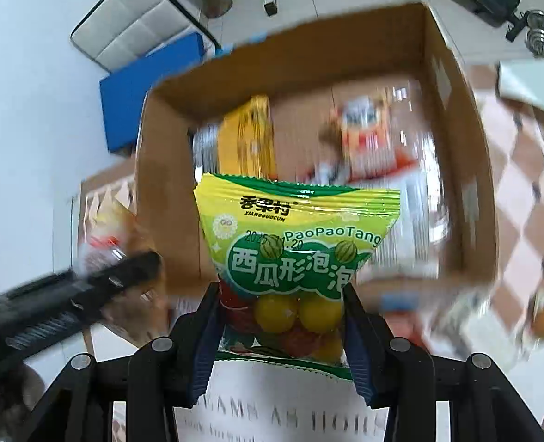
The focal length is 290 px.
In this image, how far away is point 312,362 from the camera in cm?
10.8

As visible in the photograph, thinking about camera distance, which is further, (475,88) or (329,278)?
(475,88)

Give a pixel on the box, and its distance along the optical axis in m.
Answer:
(453, 124), 0.220 m

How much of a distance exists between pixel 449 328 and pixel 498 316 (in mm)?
61

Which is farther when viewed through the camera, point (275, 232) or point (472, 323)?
point (472, 323)

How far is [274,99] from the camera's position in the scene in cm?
35.5

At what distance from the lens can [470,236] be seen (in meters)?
0.212

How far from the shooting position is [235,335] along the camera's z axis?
10.9 cm

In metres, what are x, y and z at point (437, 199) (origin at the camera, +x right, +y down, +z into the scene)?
(0.175, -0.022, 0.264)

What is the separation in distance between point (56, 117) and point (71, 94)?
111 millimetres

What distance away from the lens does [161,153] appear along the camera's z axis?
1.095ft

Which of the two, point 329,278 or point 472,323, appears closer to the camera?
point 329,278

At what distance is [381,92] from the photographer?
29.6 cm

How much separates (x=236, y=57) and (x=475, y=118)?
0.240 m

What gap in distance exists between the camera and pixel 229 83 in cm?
31.6

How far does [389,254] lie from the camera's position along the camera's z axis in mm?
256

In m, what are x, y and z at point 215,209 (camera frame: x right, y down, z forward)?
(-0.019, -0.004, 0.092)

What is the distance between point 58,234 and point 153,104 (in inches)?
23.64
